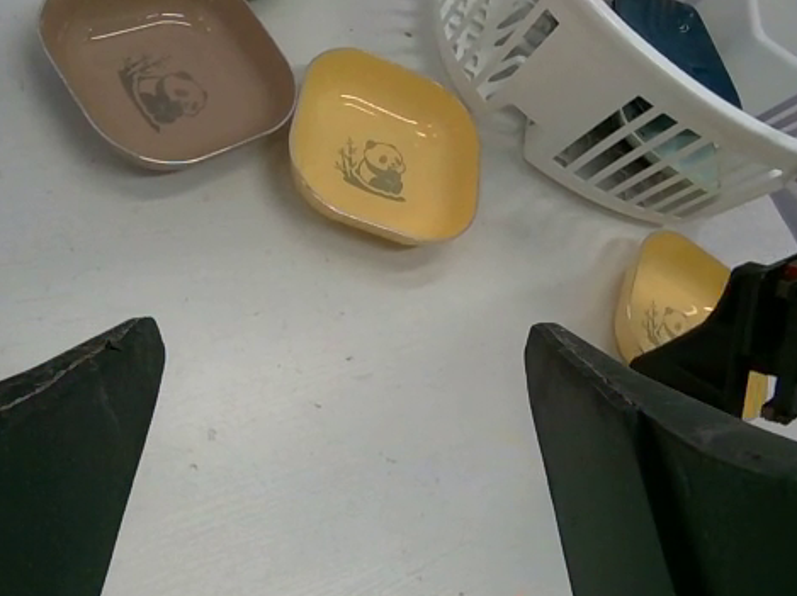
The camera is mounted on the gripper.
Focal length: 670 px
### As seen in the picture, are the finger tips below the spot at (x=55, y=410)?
no

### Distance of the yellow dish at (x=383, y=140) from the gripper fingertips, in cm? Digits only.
37.3

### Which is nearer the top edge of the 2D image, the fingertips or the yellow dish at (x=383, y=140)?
the yellow dish at (x=383, y=140)

